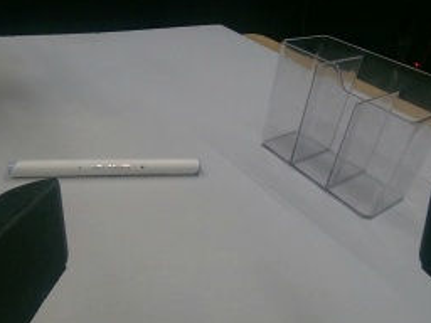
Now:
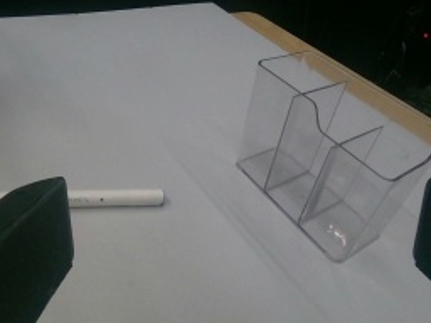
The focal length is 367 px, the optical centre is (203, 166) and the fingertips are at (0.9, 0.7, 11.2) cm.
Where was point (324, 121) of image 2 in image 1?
[347, 84]
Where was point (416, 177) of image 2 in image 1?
out of view
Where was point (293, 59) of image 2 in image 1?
[314, 42]
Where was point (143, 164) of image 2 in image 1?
[176, 143]
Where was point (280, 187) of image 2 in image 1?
[305, 161]
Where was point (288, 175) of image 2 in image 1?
[311, 152]
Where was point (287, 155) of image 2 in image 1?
[308, 138]
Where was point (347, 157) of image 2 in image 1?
[373, 110]
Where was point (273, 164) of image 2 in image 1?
[296, 143]
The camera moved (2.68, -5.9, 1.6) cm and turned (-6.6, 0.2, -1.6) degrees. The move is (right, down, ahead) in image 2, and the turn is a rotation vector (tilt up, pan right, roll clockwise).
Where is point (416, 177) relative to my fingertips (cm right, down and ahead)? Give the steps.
In image 1: out of view, so can't triangulate
Estimated depth ≈ 23.2 cm
Right of the camera = (x − centre x) × depth ÷ focal length = (416 − 203) × 23.2 ÷ 367 = 13.5 cm
Down from the camera = (y − centre y) × depth ÷ focal length = (177 − 166) × 23.2 ÷ 367 = 0.7 cm
Offset = (right, down, depth) − fingertips = (13.5, 0.7, 23.2) − (0.9, 0.7, 11.2) = (12.6, 0.0, 12.0) cm
Would the fingertips close on that exact spot? no
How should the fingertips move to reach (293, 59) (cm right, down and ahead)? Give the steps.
In image 1: (314, 42)
Lens distortion: small
With the camera's turn undone = (314, 42) rotated by (6.6, -0.2, 1.6) degrees = (322, -4)
Shift in y = -4 − 59 = -63 px
Pixels from centre = -4 − 166 = -170 px
Depth = (focal length × move down − pixels from centre × move ahead) ÷ shift = (367 × (-5.9) − (-170) × 1.6) ÷ (-63) = (-2165.3 − (-272)) ÷ (-63) = -1893.3 ÷ (-63) = 30.1 cm
Right of the camera = (x − centre x) × depth ÷ focal length = (293 − 203) × 30.1 ÷ 367 = 7.4 cm
Down from the camera = (y − centre y) × depth ÷ focal length = (59 − 166) × 30.1 ÷ 367 = -8.8 cm
Offset = (right, down, depth) − fingertips = (7.4, -8.8, 30.1) − (0.9, 0.7, 11.2) = (6.5, -9.5, 18.9) cm
Would the fingertips close on that exact spot? no
